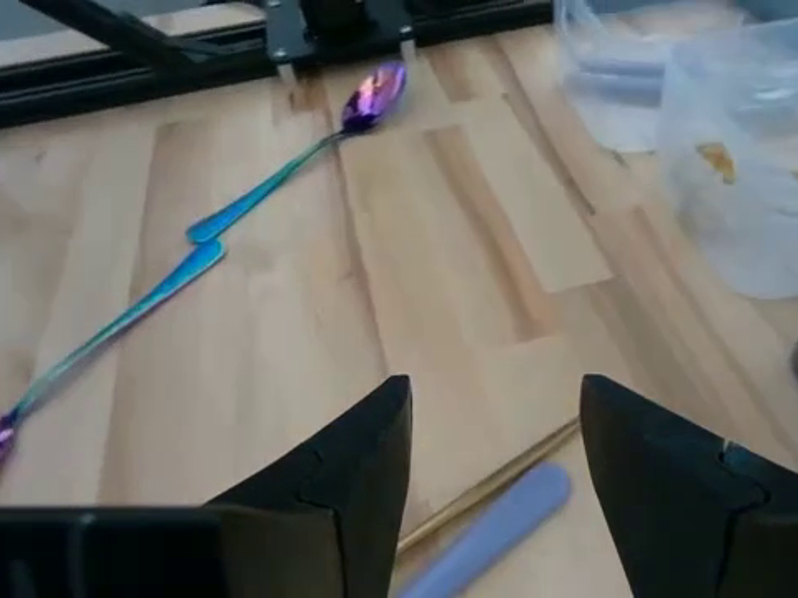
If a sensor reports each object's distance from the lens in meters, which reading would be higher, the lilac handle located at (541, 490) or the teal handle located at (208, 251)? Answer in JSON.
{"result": "the teal handle"}
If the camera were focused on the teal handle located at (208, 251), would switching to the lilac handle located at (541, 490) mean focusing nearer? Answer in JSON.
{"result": "yes"}
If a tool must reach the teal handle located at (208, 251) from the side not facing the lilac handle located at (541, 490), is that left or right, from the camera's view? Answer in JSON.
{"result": "left"}
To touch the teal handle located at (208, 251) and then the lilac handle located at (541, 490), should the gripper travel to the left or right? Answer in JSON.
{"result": "right"}
